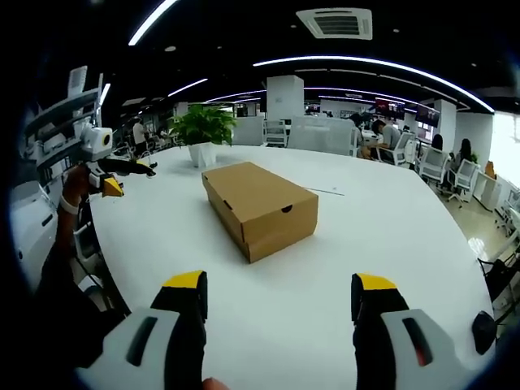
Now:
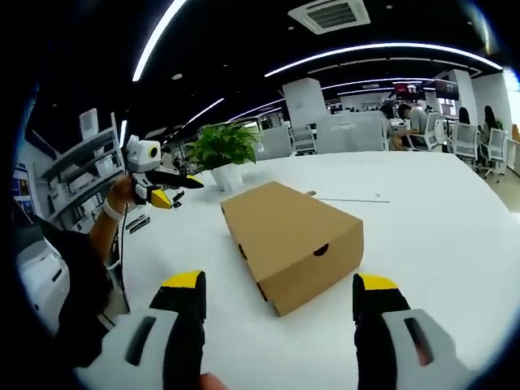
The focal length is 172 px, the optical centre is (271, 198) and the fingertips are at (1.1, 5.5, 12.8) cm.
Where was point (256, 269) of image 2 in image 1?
[239, 214]
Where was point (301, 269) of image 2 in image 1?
[272, 221]
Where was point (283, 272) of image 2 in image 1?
[260, 218]
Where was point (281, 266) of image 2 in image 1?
[258, 214]
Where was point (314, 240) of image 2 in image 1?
[282, 202]
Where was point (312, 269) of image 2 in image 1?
[279, 224]
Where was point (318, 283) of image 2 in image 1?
[282, 239]
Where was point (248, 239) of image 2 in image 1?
[231, 196]
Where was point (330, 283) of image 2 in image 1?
[290, 241]
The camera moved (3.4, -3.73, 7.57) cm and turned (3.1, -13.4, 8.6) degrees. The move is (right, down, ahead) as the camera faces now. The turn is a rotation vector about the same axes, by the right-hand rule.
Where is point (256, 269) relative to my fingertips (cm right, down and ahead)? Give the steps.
Match in image 1: (239, 214)
Lens distortion: too large to triangulate
Estimated depth ≈ 17.9 cm
Right of the camera ≈ -1.7 cm
Down from the camera ≈ 7.9 cm
From the fingertips = (right, down, depth) - fingertips = (-1.7, 7.9, 17.9) - (1.1, 5.5, 12.8) = (-2.8, 2.4, 5.1) cm
Would closing now pinch that exact spot? no
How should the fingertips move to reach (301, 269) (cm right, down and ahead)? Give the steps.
Match in image 1: (272, 221)
Lens distortion: too large to triangulate
Estimated depth ≈ 18.2 cm
Right of the camera ≈ 3.5 cm
Down from the camera ≈ 8.1 cm
From the fingertips = (right, down, depth) - fingertips = (3.5, 8.1, 18.2) - (1.1, 5.5, 12.8) = (2.4, 2.6, 5.4) cm
Would closing now pinch that exact spot? no
